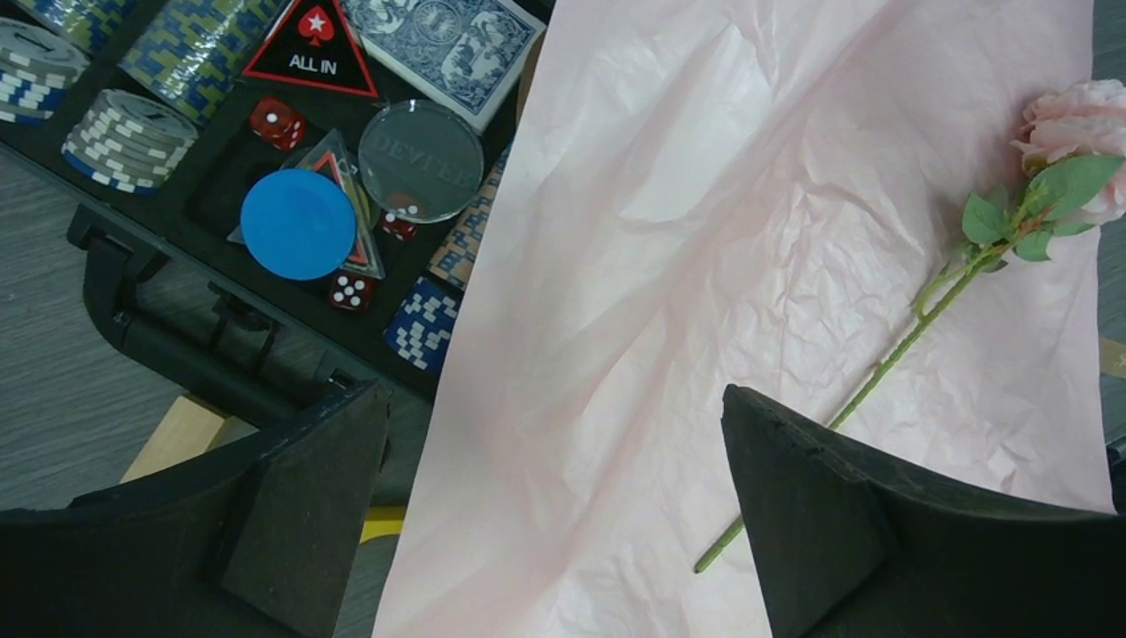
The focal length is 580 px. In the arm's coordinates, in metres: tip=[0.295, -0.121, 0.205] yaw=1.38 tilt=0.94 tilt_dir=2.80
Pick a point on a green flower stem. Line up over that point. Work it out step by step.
Green flower stem: pixel (991, 255)
Where the gripper would land: (511, 377)
Gap right in the image ≈ 0.335 m
Gap up in the image ≈ 0.076 m
Image right, in the arm's axes = (cos(yaw), sin(yaw)) = (cos(1.38), sin(1.38)) = (0.190, 0.982)
Image up, in the arm's axes = (-sin(yaw), cos(yaw)) = (-0.982, 0.190)
Move = gap right * image right + gap up * image up = 0.335 * (0.190, 0.982) + 0.076 * (-0.982, 0.190) = (-0.011, 0.343) m
Goal = tip + move = (0.295, -0.121) + (-0.011, 0.343) = (0.284, 0.222) m
Distance to move = sqrt((-0.011)^2 + 0.343^2) = 0.343 m
Lined up already (within 0.02 m)? 0.343 >= 0.02, so no
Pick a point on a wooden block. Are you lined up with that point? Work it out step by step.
Wooden block: pixel (193, 424)
Where the gripper would land: (511, 377)
Gap right in the image ≈ -0.146 m
Gap up in the image ≈ -0.027 m
Image right, in the arm's axes = (cos(yaw), sin(yaw)) = (cos(1.38), sin(1.38)) = (0.190, 0.982)
Image up, in the arm's axes = (-sin(yaw), cos(yaw)) = (-0.982, 0.190)
Move = gap right * image right + gap up * image up = -0.146 * (0.190, 0.982) + (-0.027) * (-0.982, 0.190) = (-0.001, -0.149) m
Goal = tip + move = (0.295, -0.121) + (-0.001, -0.149) = (0.294, -0.270) m
Distance to move = sqrt((-0.001)^2 + (-0.149)^2) = 0.149 m
Lined up (within 0.02 m)? 0.149 >= 0.02, so no
